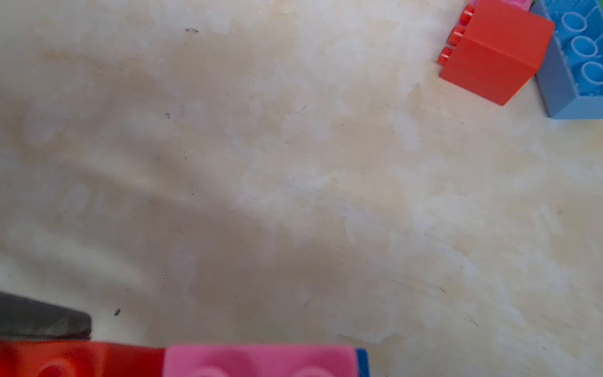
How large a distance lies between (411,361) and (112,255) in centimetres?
14.7

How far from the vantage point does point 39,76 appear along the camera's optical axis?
21.0 centimetres

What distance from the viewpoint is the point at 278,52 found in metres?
0.23

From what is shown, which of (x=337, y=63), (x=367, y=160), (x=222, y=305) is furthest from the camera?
(x=337, y=63)

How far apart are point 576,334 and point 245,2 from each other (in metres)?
0.24

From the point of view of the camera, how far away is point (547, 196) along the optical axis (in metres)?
0.21

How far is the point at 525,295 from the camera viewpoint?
0.19 metres

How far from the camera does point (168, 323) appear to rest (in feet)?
0.56

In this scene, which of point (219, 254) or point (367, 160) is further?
point (367, 160)

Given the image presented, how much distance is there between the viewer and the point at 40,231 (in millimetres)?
179

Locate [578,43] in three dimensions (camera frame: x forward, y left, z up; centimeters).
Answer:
(22.4, -15.0, 7.4)

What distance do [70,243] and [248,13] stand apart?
0.538 feet

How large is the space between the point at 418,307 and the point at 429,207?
0.155 feet

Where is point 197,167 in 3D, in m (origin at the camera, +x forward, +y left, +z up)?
(0.199, 0.057, 0.011)

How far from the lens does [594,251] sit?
20.1cm

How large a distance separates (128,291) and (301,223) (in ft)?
0.29

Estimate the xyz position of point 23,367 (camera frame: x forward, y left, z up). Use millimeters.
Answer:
(74, 59, -35)

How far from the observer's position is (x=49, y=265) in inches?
6.83

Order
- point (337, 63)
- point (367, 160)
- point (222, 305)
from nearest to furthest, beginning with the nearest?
point (222, 305) → point (367, 160) → point (337, 63)

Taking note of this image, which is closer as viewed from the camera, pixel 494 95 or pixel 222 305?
pixel 222 305

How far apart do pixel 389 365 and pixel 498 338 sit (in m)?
0.05

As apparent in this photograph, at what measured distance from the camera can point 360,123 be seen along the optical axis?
216 millimetres

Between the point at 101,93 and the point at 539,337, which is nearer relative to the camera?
the point at 539,337
